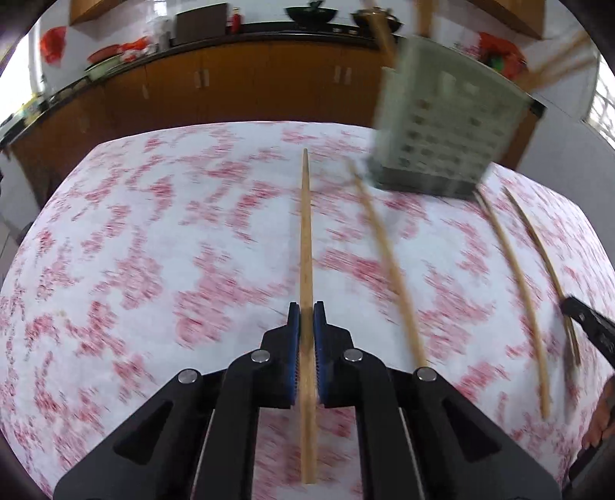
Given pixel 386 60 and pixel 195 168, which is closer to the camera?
pixel 195 168

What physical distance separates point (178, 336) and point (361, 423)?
0.109 metres

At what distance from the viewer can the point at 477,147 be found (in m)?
0.162

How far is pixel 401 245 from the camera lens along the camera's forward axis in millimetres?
166

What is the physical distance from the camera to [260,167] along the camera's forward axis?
8.31 inches

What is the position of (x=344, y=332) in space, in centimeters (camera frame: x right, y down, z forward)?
(1.5, 3.3, 9.2)

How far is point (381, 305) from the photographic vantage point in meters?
0.136

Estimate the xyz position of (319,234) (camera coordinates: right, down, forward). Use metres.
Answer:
(0.009, -0.011, 0.167)

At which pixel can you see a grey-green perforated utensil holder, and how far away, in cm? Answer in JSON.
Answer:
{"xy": [441, 130], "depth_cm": 15.4}

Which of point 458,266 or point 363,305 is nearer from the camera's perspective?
point 363,305

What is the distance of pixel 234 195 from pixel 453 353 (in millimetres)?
198

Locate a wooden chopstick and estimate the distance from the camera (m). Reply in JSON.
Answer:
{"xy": [305, 230], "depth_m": 0.163}

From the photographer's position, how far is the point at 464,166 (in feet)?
0.594

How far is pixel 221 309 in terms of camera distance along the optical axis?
0.128 meters

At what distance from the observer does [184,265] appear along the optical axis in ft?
0.468

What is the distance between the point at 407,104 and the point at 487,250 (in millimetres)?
144

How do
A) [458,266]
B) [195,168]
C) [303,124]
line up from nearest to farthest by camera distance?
[458,266], [195,168], [303,124]

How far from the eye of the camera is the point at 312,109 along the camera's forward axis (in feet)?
3.772

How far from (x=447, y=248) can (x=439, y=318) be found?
0.213ft
